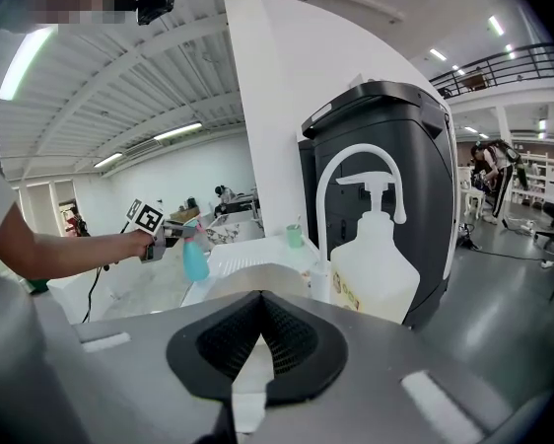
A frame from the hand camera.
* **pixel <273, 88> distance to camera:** 23.7 in
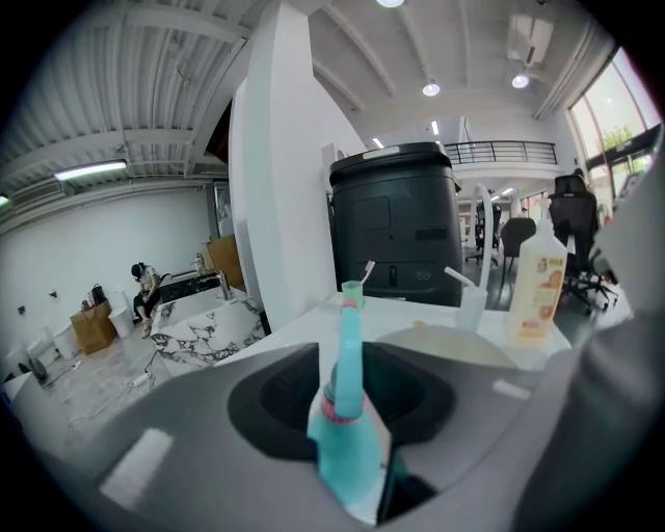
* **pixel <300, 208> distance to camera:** 19.7 in
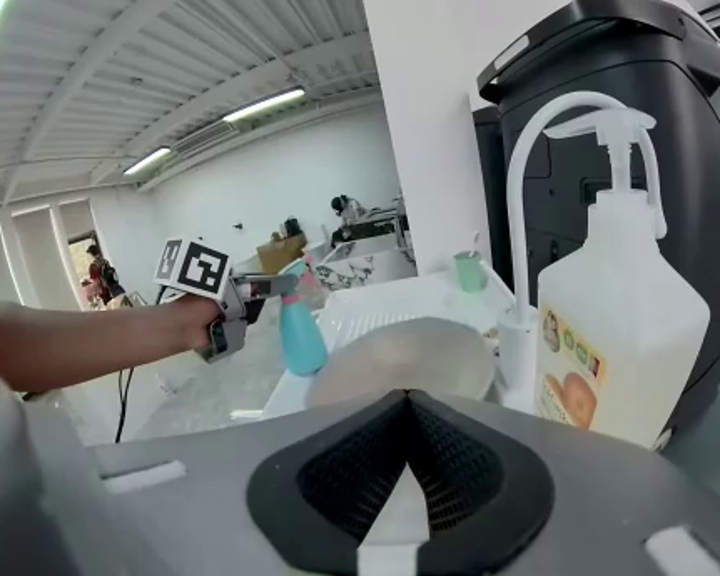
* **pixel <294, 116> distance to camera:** 144.5 in
